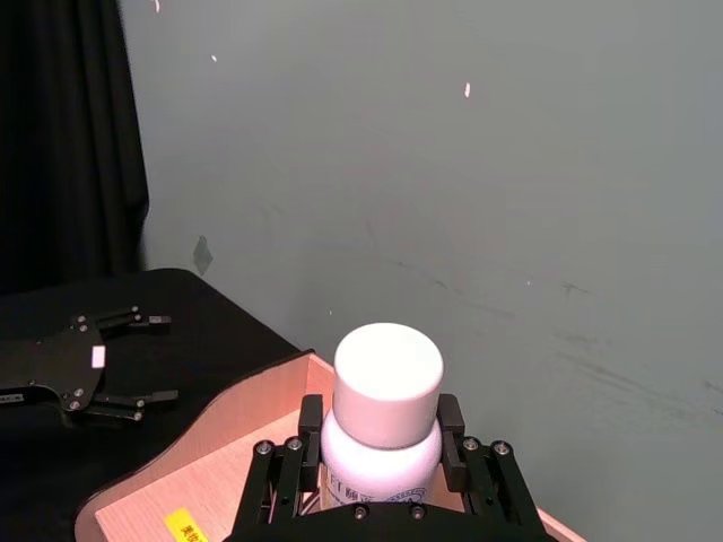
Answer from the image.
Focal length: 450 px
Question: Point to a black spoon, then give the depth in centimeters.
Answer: Black spoon not found

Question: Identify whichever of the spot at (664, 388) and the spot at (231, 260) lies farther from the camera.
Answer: The spot at (231, 260)

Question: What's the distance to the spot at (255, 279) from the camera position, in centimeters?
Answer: Approximately 70.1 centimetres

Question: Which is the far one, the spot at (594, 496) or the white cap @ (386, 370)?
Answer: The spot at (594, 496)

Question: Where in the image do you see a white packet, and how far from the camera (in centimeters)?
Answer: White packet not visible

